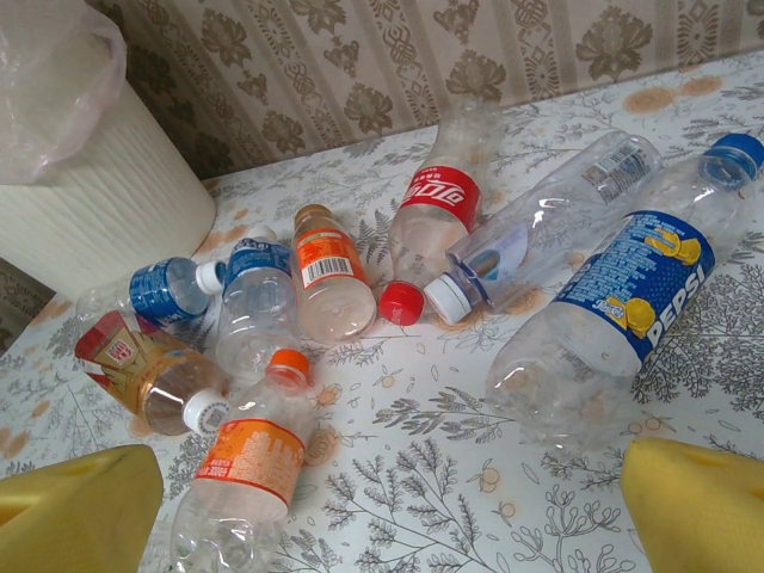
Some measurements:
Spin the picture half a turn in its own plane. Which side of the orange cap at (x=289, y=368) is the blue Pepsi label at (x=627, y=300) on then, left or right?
Left
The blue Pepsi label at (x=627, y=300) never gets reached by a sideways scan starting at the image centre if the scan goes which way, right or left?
Left
